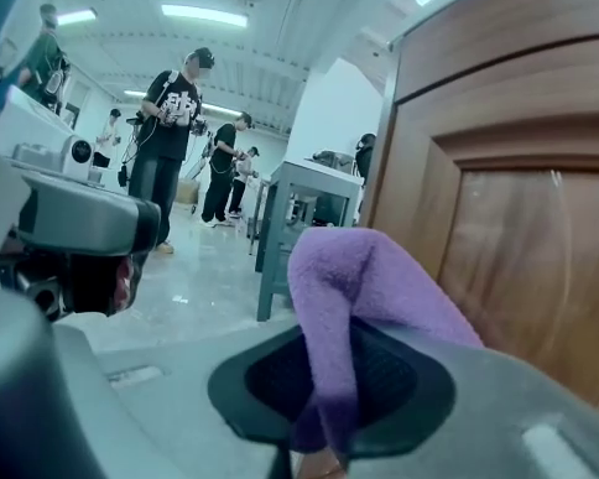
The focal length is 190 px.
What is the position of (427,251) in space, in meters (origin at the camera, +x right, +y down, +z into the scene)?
(0.060, 0.007, 0.076)

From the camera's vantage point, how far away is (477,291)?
54mm

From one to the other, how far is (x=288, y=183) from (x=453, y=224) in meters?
0.78

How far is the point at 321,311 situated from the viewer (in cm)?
8.3

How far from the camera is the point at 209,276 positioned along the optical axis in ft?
4.14

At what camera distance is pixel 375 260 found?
0.09 m

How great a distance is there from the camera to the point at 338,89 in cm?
260.3

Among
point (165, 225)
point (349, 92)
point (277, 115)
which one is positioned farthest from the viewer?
point (277, 115)

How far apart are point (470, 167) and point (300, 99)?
421.8 cm

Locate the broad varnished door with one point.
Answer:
(572, 238)

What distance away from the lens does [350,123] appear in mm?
2898

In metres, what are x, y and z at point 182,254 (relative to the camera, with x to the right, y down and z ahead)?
(-0.982, 0.135, 1.501)

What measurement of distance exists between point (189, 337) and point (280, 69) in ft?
11.82

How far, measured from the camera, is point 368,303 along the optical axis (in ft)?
0.29

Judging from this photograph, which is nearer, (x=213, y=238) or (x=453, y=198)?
(x=453, y=198)

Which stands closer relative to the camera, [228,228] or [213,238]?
[213,238]

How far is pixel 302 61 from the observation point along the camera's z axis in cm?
227.8

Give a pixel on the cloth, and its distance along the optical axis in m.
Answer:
(357,276), 0.088 m

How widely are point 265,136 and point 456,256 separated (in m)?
4.68
